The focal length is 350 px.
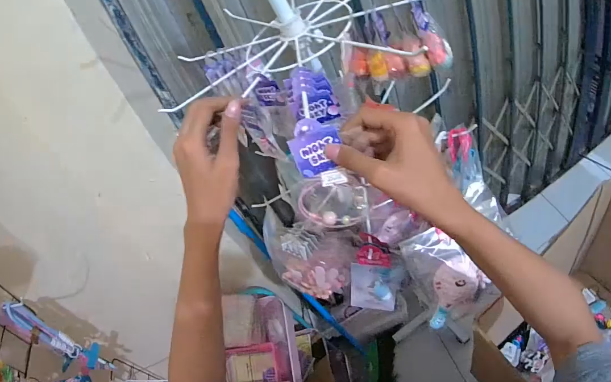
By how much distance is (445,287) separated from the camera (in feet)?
1.40

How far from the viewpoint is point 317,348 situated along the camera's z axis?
3.340ft

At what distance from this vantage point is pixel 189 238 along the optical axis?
0.29 m

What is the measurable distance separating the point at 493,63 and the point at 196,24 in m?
0.88

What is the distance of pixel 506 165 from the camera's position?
1.24 meters

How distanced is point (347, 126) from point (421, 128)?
5.8cm

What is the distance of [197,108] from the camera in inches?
10.72

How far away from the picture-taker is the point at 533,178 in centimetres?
137.1

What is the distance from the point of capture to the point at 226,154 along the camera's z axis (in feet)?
0.91

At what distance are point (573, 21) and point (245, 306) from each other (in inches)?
54.87

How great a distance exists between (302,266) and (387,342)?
1051 mm

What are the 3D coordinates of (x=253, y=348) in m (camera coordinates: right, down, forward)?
(-0.125, 0.385, 0.785)

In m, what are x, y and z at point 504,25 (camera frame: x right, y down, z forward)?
(0.582, -0.460, 0.810)

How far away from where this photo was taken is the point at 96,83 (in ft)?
1.74

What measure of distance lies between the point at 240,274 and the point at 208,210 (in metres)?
0.69

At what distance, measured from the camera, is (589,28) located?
912 millimetres

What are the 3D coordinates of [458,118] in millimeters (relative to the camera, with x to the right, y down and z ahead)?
(505, -229, 1058)
